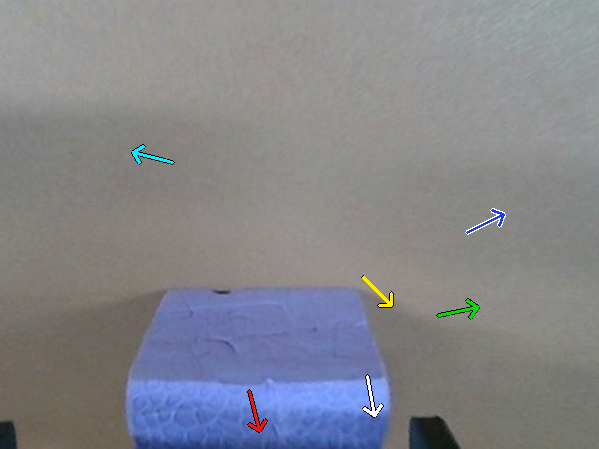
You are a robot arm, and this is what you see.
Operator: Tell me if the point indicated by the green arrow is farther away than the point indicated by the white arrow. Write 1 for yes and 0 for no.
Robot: 1
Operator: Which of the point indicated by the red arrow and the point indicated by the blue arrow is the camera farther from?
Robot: the point indicated by the blue arrow
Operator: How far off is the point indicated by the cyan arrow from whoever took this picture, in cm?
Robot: 19.6 cm
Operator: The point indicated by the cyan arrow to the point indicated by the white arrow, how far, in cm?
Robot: 10.3 cm
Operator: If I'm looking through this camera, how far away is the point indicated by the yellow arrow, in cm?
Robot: 20.8 cm
